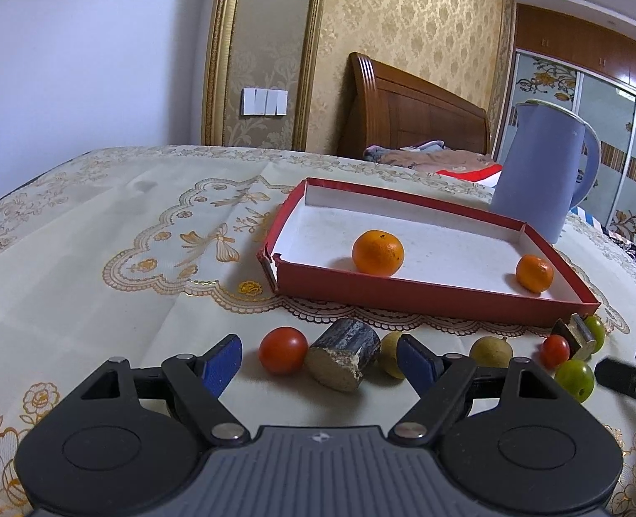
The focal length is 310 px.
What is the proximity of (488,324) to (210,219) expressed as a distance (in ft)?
0.95

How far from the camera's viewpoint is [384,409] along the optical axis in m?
0.15

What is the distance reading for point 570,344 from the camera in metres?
0.18

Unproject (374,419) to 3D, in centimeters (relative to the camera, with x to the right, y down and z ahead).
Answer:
(3.0, 8.4, 14.6)

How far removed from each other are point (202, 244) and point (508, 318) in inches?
10.95

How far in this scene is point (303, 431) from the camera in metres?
0.06

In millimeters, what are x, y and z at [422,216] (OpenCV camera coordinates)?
(133, -54, 380)

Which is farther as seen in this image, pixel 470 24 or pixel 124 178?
pixel 470 24

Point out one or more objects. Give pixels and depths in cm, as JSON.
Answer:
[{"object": "tabletop", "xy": [115, 313], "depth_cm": 18.2}, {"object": "red cherry tomato", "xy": [282, 350], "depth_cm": 16.0}, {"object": "sugarcane-like stub", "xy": [344, 354], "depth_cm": 15.0}]

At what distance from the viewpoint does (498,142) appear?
9.817ft

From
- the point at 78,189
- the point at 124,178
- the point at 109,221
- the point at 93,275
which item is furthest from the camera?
the point at 124,178

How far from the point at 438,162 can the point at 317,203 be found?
1.12 metres

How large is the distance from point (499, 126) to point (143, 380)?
3.54 metres

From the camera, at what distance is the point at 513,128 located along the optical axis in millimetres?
2851

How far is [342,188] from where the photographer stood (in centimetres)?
37.0

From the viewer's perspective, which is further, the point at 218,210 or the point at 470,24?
the point at 470,24

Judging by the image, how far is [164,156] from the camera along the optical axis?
0.55 m

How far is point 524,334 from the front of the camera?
0.22 metres
